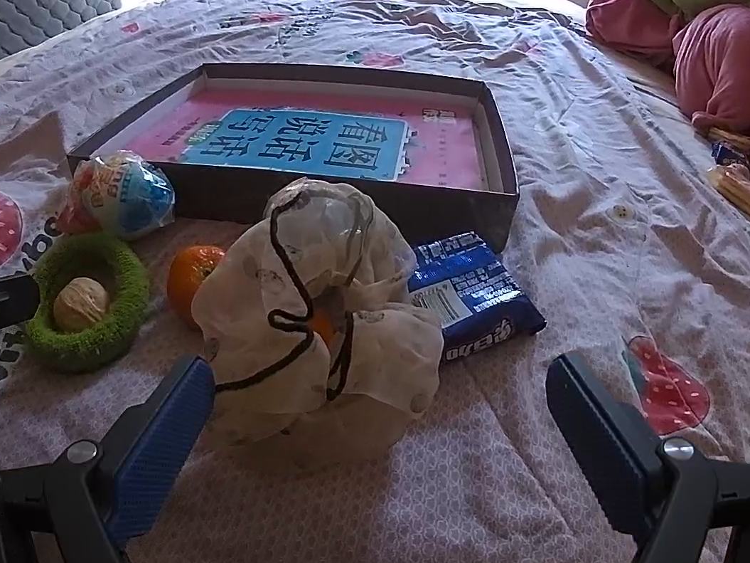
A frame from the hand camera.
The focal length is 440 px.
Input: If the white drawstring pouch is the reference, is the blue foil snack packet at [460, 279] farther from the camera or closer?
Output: Farther
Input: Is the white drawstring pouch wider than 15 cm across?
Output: No
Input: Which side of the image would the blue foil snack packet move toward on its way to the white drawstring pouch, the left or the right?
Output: Left
